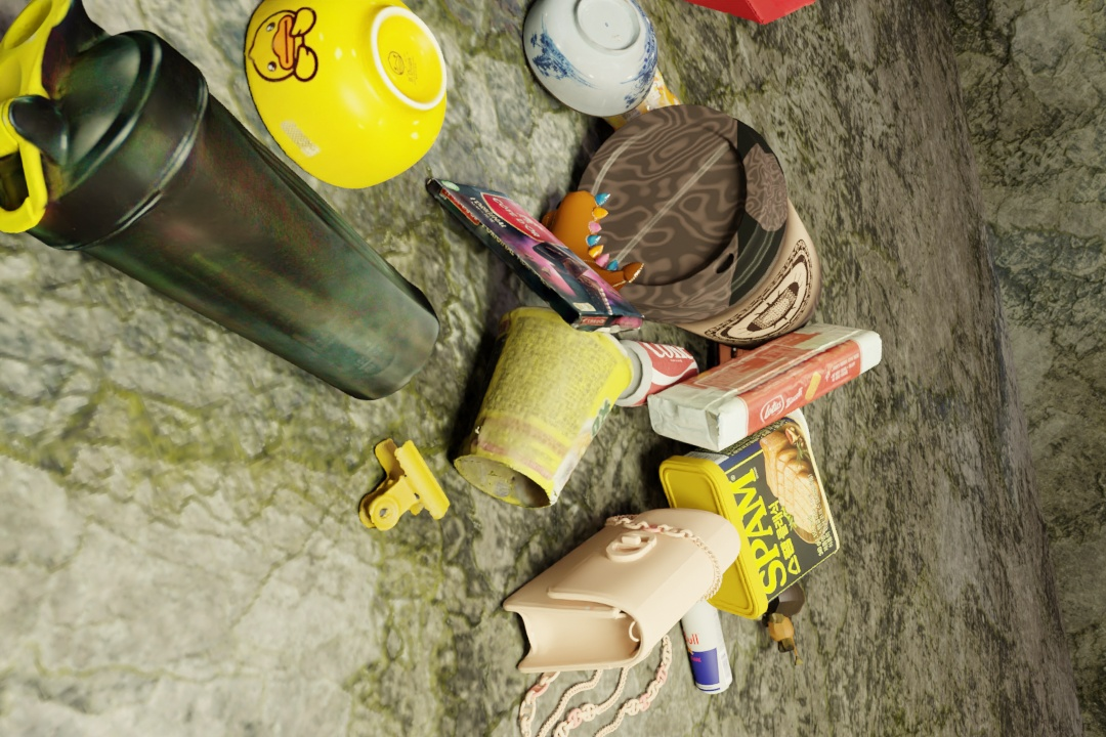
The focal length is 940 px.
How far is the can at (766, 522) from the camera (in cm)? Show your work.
Endpoints: (697, 451), (758, 618)
Actual size ≈ 14.6 cm
Apparent size = √((758 - 697)² + (618 - 451)²) = 178 px
Distance from the camera = focal length · actual size / apparent size = 940 · 14.6 / 178 = 77.1 cm
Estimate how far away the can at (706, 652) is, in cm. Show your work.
Endpoints: (697, 603), (716, 694)
Actual size ≈ 8.2 cm
Apparent size = √((716 - 697)² + (694 - 603)²) = 93 px
Distance from the camera = focal length · actual size / apparent size = 940 · 8.2 / 93 = 82.9 cm
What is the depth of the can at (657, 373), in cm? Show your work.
Endpoints: (616, 404), (694, 358)
Actual size ≈ 7.6 cm
Apparent size = √((694 - 616)² + (404 - 358)²) = 91 px
Distance from the camera = focal length · actual size / apparent size = 940 · 7.6 / 91 = 78.5 cm
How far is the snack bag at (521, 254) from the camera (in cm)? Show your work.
Endpoints: (452, 182), (620, 332)
Actual size ≈ 14.7 cm
Apparent size = √((620 - 452)² + (332 - 182)²) = 225 px
Distance from the camera = focal length · actual size / apparent size = 940 · 14.7 / 225 = 61.4 cm
